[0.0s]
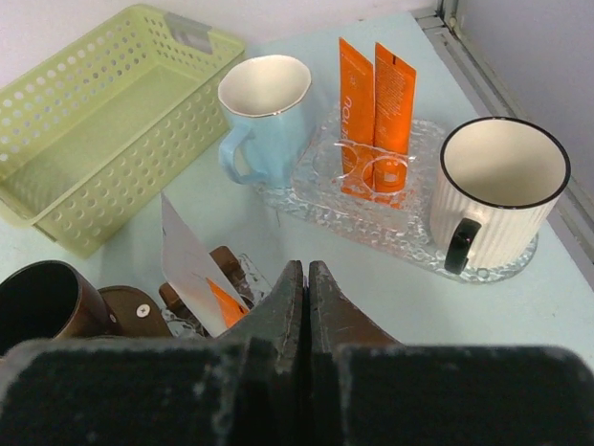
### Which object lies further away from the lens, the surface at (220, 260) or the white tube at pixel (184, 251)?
The surface at (220, 260).

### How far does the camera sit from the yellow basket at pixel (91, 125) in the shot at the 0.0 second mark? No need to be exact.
536 mm.

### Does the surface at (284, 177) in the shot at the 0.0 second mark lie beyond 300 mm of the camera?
Yes.

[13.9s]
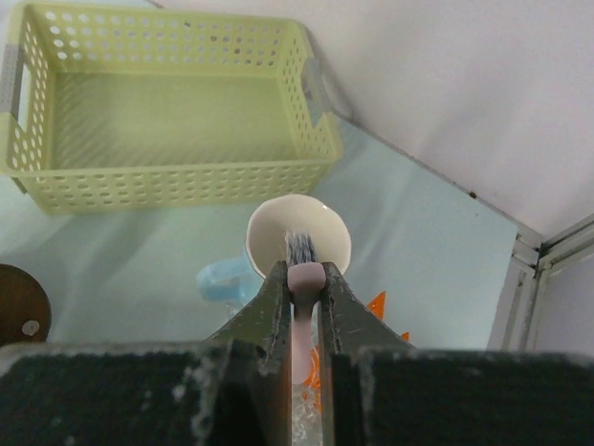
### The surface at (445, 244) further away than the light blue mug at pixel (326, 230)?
Yes.

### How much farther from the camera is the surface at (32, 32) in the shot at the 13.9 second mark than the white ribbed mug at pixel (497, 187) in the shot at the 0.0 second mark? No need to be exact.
73 mm.

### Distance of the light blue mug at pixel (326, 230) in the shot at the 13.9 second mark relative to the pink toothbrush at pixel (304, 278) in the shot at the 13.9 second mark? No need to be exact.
213 mm.

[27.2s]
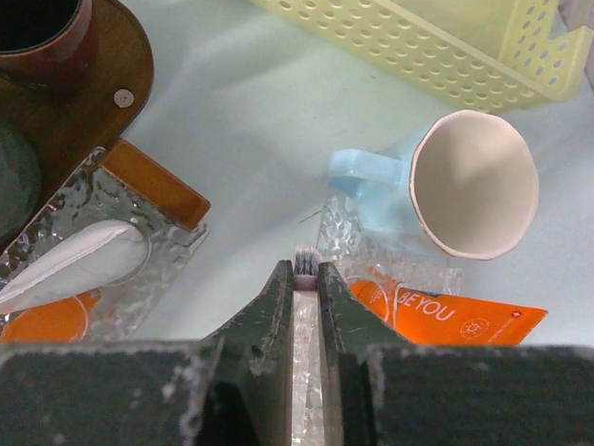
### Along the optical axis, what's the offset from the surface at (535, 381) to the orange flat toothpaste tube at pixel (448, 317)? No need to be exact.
182 mm.

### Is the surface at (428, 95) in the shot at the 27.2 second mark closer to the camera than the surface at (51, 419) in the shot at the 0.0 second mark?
No.

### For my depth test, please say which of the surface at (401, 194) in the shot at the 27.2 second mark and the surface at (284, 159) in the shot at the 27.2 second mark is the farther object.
The surface at (284, 159) in the shot at the 27.2 second mark.

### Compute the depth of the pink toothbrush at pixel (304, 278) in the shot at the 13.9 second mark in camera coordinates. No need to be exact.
121 mm.

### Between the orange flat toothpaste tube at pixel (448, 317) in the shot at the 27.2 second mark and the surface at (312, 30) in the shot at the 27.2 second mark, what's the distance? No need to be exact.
230 mm.

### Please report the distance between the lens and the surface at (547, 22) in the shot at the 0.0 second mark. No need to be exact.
430 mm.

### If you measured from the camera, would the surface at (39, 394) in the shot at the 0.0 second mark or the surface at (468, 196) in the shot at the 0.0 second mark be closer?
The surface at (39, 394) in the shot at the 0.0 second mark.

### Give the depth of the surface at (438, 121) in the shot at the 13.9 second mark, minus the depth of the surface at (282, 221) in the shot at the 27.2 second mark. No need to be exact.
194 mm.

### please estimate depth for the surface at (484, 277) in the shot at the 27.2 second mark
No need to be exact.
352 mm.

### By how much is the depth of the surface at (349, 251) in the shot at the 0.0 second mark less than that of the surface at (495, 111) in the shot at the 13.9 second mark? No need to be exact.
75 mm.

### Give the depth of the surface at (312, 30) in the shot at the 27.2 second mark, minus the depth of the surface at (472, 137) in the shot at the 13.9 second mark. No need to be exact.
-183 mm.

